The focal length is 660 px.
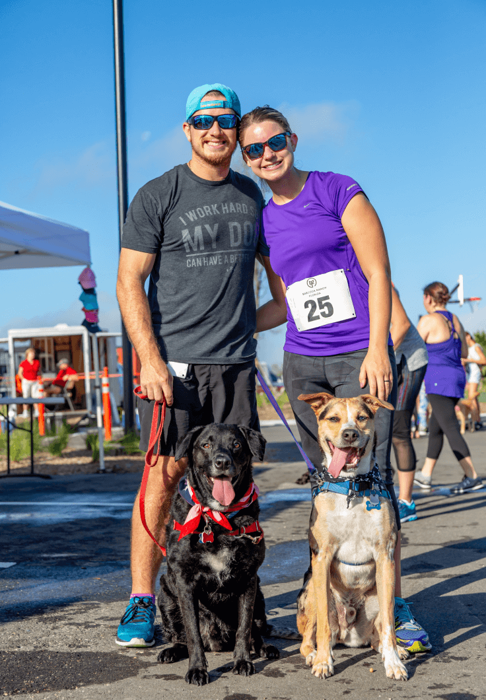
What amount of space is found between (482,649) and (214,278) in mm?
2066

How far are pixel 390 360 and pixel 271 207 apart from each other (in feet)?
3.08

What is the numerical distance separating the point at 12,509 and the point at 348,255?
16.9ft

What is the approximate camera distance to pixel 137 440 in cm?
1097

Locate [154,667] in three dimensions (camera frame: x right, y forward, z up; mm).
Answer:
(-370, 2771, -1335)

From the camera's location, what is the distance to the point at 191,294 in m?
3.20

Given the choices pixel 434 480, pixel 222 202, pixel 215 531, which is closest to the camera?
pixel 215 531

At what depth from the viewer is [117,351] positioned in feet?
71.3

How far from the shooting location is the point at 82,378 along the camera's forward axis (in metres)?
16.6

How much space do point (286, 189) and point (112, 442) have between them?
8556 mm

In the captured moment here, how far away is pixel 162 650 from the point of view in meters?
2.93

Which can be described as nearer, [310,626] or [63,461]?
[310,626]

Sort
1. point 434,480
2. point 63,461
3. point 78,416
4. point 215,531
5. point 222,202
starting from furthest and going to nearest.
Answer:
1. point 78,416
2. point 63,461
3. point 434,480
4. point 222,202
5. point 215,531

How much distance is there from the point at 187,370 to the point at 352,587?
122cm

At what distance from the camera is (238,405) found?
3.24 meters

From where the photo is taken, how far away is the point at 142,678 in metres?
2.65

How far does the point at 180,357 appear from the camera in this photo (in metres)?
3.19

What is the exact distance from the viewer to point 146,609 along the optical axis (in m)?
3.09

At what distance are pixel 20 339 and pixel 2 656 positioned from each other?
17758 mm

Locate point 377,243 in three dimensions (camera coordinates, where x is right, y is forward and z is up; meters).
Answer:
(0.61, 2.99, 0.48)

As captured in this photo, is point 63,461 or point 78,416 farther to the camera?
point 78,416

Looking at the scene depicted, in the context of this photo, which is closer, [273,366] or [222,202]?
[222,202]

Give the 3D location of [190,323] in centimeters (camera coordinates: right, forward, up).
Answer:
(-25, 320, 13)
